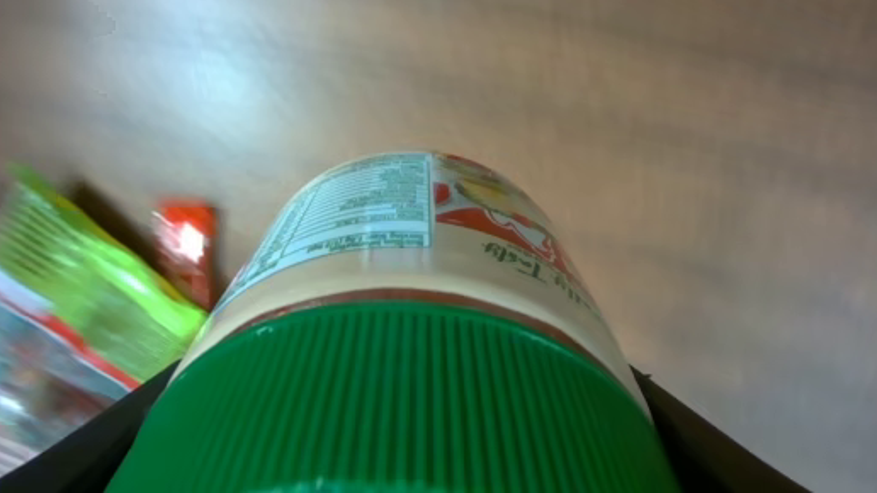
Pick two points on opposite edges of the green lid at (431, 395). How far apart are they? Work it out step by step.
Real span ≈ 5.6 cm
Edges: (162, 397), (627, 395)
Span in the image = √((627 − 162)² + (397 − 395)²) = 465 px
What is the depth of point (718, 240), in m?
0.272
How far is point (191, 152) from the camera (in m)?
0.328
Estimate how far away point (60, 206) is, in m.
0.316
